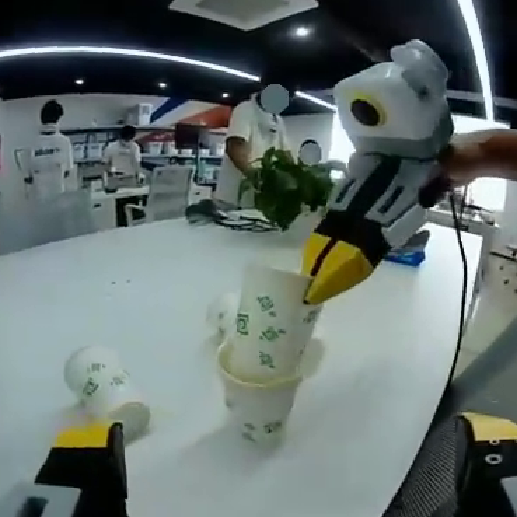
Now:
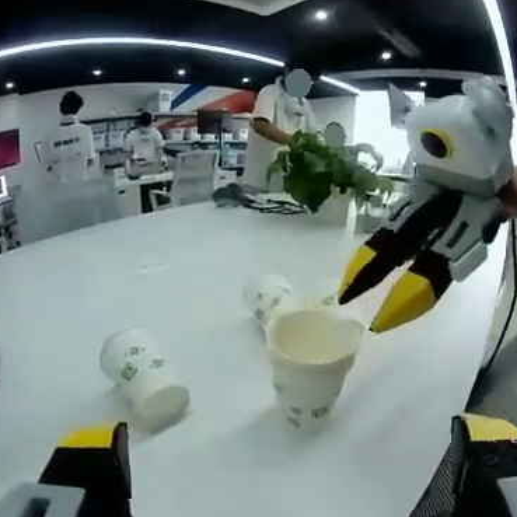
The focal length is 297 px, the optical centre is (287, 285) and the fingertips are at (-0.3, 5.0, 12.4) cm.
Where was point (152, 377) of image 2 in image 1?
[113, 393]
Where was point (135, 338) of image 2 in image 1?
[97, 354]
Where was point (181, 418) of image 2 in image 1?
[142, 434]
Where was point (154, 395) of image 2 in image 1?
[115, 412]
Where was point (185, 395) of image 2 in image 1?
[145, 412]
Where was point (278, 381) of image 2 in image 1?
[230, 398]
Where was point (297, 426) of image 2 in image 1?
[254, 442]
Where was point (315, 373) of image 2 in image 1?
[267, 389]
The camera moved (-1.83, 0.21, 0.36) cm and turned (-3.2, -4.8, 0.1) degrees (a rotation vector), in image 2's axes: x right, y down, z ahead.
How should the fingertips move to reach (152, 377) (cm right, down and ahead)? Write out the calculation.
In image 1: (113, 393)
Lens distortion: too large to triangulate
Depth by eye ≈ 23.0 cm
Right of the camera ≈ -11.7 cm
Down from the camera ≈ 8.0 cm
Offset = (right, down, depth) − fingertips = (-11.7, 8.0, 23.0) − (-0.3, 5.0, 12.4) = (-11.4, 3.0, 10.6) cm
Between the fingers? no
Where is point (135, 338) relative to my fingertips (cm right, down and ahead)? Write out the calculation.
In image 1: (97, 354)
Lens distortion: too large to triangulate
Depth by eye ≈ 25.9 cm
Right of the camera ≈ -14.9 cm
Down from the camera ≈ 5.1 cm
Offset = (right, down, depth) − fingertips = (-14.9, 5.1, 25.9) − (-0.3, 5.0, 12.4) = (-14.6, 0.1, 13.5) cm
Between the fingers? no
